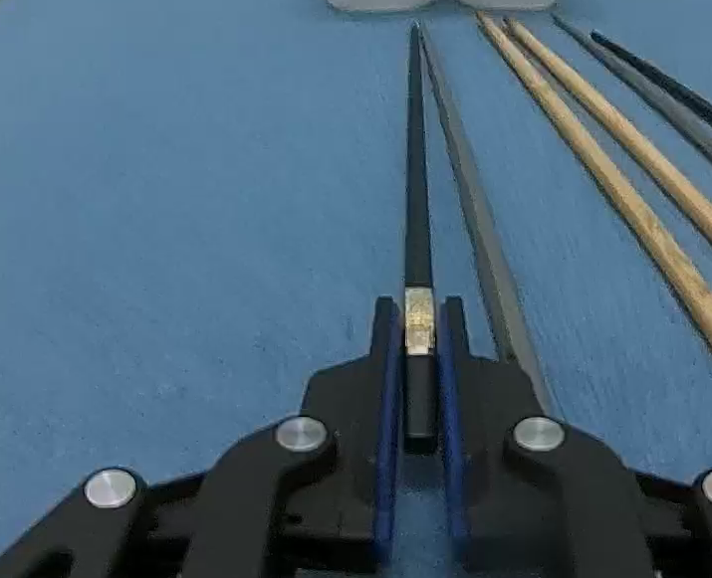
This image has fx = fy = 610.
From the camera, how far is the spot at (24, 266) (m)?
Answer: 0.168 meters
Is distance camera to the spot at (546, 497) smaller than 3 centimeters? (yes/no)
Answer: No
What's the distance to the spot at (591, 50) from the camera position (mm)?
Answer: 265 millimeters
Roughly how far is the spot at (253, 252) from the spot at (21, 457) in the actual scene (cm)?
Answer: 8.4 centimeters
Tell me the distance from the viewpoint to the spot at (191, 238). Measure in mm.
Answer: 174 millimeters
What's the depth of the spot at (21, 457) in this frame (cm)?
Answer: 12.1 centimeters
